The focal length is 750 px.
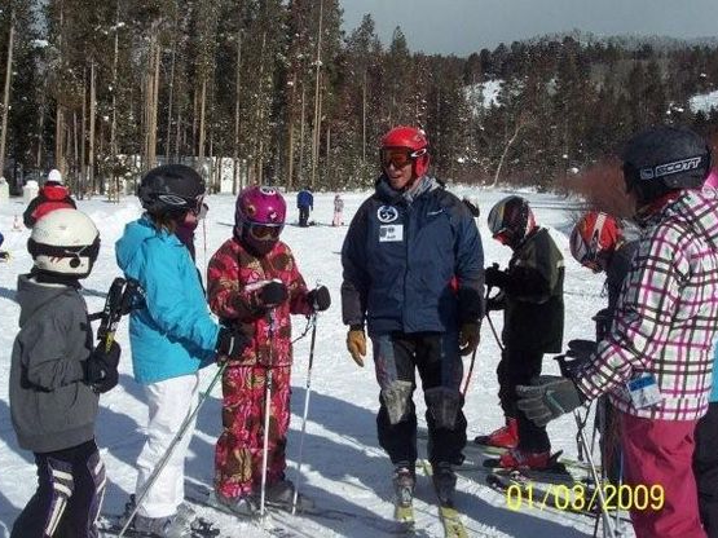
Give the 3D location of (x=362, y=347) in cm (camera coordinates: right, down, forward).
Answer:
(2, 45, 432)

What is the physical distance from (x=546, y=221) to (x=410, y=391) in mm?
30604

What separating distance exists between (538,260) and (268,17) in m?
46.0

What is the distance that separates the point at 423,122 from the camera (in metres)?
69.8

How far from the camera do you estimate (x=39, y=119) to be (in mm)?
44056

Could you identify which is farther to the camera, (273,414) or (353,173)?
(353,173)

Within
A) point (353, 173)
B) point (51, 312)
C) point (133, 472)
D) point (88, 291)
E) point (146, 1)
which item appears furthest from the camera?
point (353, 173)

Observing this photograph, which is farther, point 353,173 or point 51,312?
point 353,173

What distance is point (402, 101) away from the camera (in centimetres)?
6458

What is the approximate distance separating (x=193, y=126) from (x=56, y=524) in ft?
161

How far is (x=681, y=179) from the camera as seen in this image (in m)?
2.57

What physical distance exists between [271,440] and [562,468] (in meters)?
1.88

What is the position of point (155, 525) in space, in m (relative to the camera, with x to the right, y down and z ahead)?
(-1.00, 1.27, 3.70)

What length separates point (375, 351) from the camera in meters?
4.36

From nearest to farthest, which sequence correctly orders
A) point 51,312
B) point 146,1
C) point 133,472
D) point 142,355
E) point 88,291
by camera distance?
point 51,312 → point 142,355 → point 133,472 → point 88,291 → point 146,1

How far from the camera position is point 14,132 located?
44556 mm

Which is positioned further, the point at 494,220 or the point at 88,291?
the point at 88,291

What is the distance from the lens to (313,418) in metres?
6.17

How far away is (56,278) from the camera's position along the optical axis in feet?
9.75

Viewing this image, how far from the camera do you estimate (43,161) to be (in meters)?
48.5

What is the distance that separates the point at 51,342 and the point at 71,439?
1.39ft

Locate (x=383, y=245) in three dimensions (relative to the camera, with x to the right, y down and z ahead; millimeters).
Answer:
(138, -134, 4222)

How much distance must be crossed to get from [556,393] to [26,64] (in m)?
45.9
